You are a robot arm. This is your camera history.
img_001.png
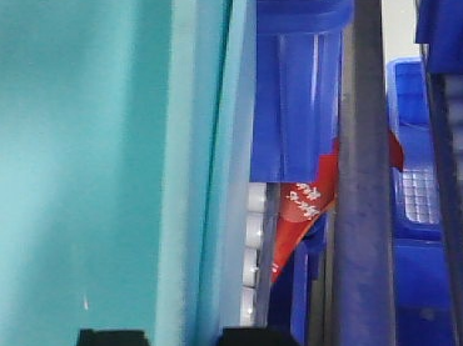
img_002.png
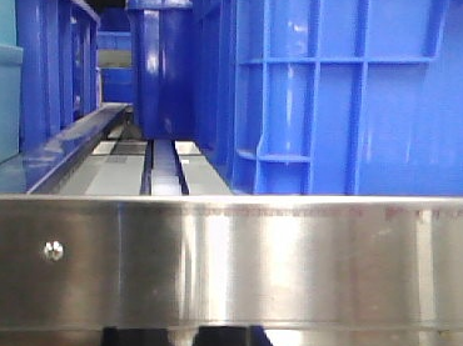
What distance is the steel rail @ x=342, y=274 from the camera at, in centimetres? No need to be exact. 30
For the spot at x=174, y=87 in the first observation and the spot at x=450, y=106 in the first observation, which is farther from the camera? spot at x=450, y=106 in the first observation
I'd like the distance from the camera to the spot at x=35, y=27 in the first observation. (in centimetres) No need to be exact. 21
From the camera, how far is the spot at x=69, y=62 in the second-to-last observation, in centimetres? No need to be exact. 21
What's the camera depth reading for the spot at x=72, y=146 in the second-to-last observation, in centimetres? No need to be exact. 21
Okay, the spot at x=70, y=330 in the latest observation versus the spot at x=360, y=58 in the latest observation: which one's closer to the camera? spot at x=70, y=330 in the latest observation
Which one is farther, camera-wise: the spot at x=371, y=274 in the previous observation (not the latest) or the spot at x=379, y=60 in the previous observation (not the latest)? spot at x=379, y=60 in the previous observation (not the latest)
